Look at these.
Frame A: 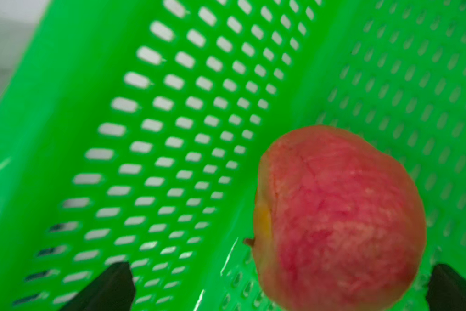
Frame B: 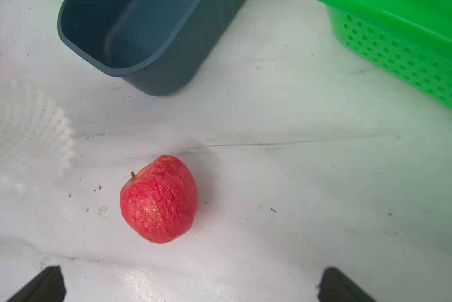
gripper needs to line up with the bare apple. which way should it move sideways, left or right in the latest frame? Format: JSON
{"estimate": "left"}

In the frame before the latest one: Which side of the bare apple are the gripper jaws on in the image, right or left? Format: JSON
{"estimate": "left"}

